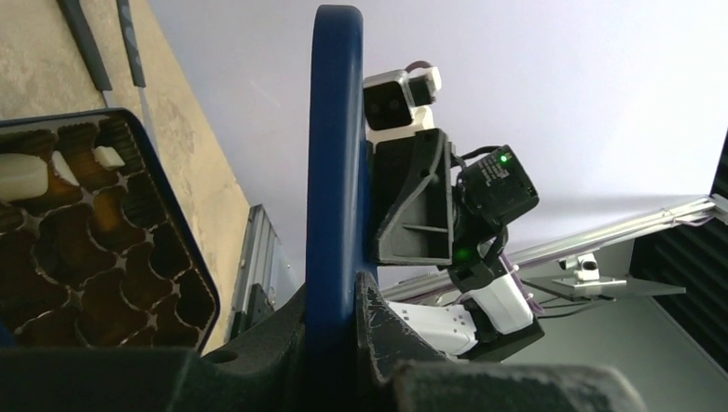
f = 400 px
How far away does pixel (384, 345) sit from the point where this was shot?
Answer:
That's 8.1 cm.
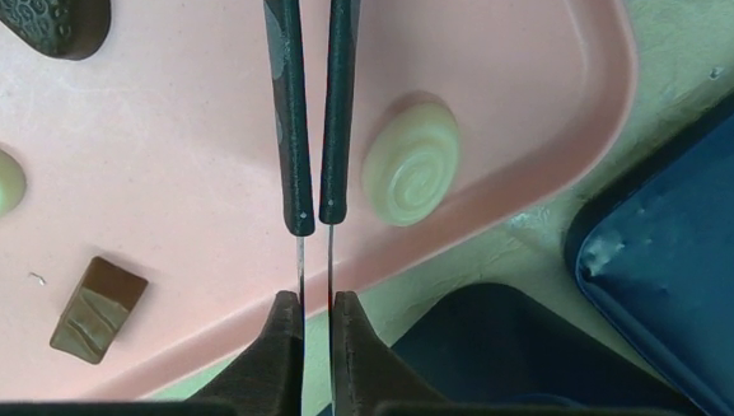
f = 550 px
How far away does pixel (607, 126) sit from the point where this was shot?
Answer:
That's 16.4 cm.
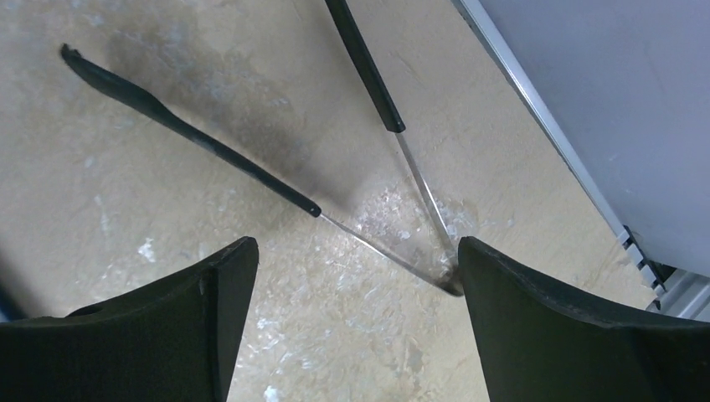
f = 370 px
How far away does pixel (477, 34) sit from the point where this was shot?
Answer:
That's 21.7 cm.
